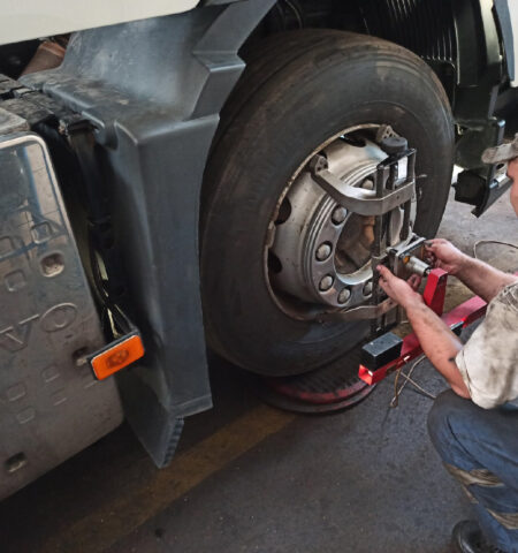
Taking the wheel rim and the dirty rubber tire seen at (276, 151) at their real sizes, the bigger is the dirty rubber tire.
